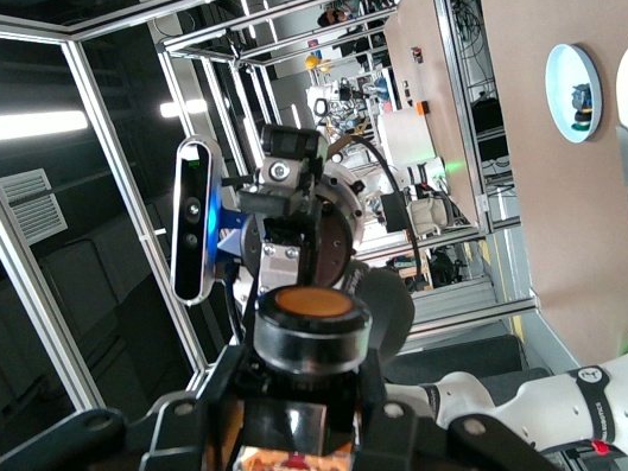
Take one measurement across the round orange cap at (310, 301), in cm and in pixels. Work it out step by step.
Physical span ≈ 2.5 cm
Endpoints: (276, 301), (351, 301)
Span in the image = 351 − 276 = 75 px
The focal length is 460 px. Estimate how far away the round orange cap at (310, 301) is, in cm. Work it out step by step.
Depth = focal length × physical span / span in the image = 460 × 2.5 / 75 = 15.3 cm
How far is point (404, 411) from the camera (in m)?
0.116
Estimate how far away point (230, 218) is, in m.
0.309
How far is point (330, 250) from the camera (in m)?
0.326
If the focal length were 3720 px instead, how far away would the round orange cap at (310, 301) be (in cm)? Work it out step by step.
Depth = focal length × physical span / span in the image = 3720 × 2.5 / 75 = 124.0 cm
